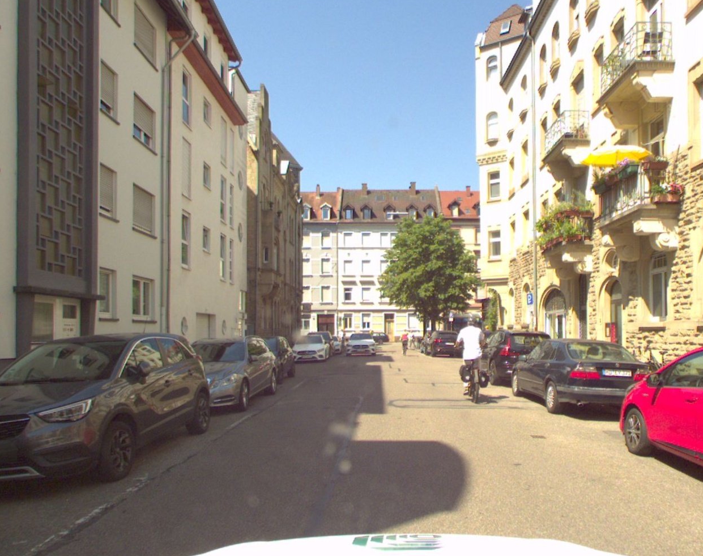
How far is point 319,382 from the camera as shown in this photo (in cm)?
1652

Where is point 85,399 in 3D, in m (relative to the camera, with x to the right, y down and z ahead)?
(-2.68, 1.24, 5.73)

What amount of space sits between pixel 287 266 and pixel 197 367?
122 ft

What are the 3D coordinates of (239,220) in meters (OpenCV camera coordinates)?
(-5.82, -2.96, 30.20)

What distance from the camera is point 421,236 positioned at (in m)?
42.9

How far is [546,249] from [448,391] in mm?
10106

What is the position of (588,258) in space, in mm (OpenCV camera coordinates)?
(8397, -669, 18883)

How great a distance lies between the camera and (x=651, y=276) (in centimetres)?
1506

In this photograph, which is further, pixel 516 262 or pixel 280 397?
pixel 516 262

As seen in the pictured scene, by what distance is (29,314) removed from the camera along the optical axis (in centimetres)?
1199

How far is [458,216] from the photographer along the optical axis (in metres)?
72.3

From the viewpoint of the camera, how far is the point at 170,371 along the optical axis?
7.64 metres

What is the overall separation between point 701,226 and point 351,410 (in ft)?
29.9

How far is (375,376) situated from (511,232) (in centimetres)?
1657

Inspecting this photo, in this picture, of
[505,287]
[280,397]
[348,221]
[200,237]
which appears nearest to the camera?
[280,397]

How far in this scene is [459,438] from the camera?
7.40 metres

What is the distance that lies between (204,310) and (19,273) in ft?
40.3

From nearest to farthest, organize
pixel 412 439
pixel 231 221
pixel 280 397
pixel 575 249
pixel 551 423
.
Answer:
pixel 412 439, pixel 551 423, pixel 280 397, pixel 575 249, pixel 231 221

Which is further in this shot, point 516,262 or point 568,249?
point 516,262

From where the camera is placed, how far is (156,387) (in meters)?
6.97

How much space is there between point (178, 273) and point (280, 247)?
17243 mm

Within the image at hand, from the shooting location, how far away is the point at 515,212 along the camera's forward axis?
30145mm

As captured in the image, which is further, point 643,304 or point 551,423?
point 643,304
